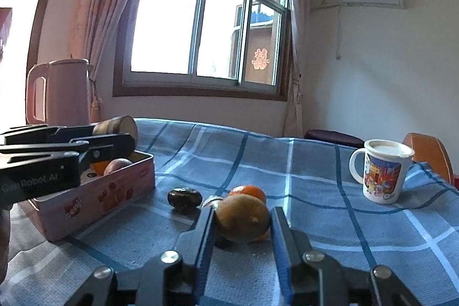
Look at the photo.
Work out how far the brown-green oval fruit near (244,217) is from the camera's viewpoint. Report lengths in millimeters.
108 mm
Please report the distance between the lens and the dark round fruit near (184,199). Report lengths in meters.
0.269 m
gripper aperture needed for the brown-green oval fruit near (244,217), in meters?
0.026 m
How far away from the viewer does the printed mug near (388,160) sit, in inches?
12.3 in
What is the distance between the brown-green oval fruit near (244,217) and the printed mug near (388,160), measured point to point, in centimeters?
31.5 cm
